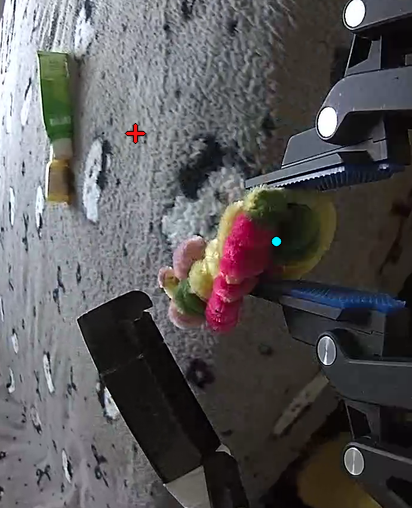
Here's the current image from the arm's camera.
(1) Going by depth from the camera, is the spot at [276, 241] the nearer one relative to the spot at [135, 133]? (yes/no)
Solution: Yes.
